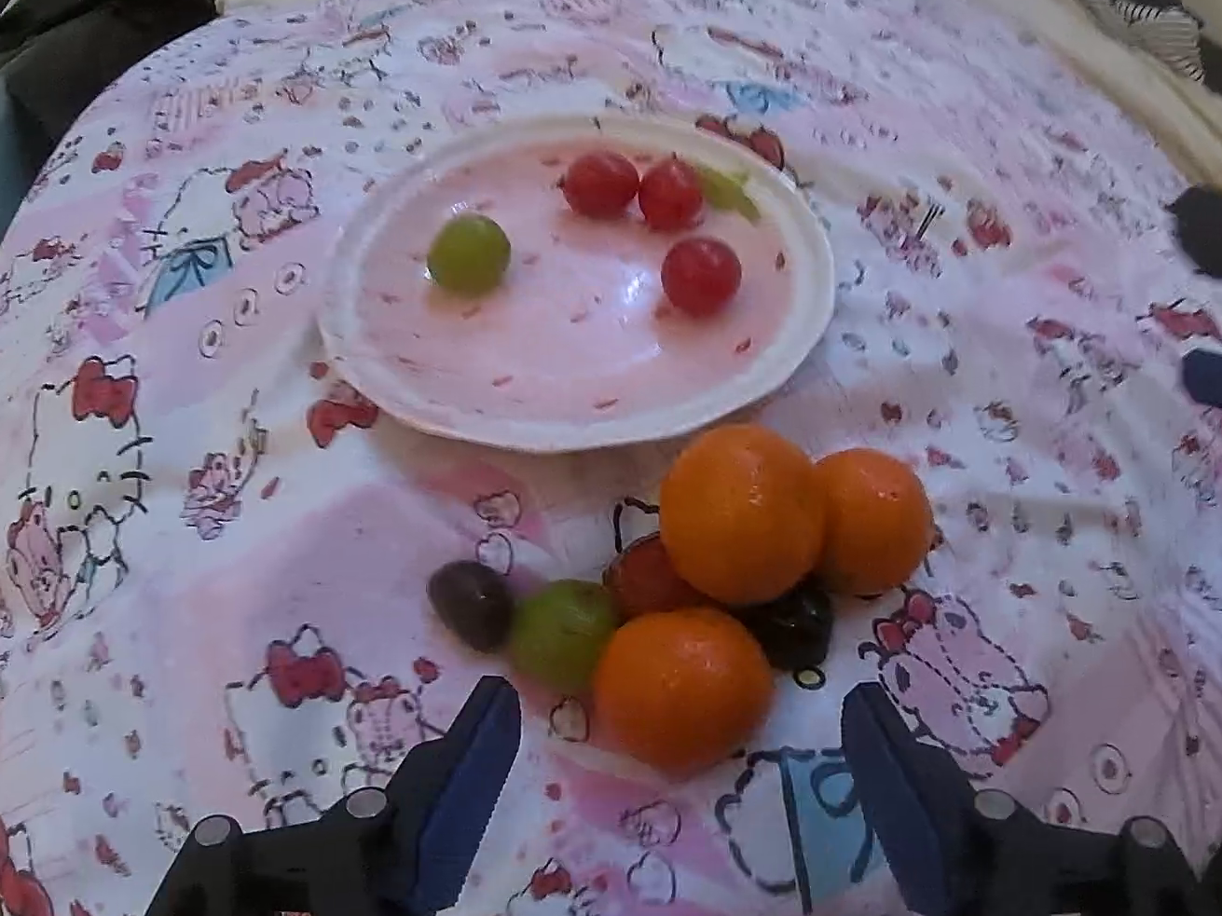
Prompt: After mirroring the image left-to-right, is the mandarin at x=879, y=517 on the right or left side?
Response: Left.

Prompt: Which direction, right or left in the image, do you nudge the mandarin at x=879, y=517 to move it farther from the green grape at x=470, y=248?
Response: Right.

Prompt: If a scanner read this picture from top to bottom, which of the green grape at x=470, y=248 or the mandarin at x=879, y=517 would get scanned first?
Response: The green grape.

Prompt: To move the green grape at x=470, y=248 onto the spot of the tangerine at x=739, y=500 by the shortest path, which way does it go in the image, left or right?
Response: Right.

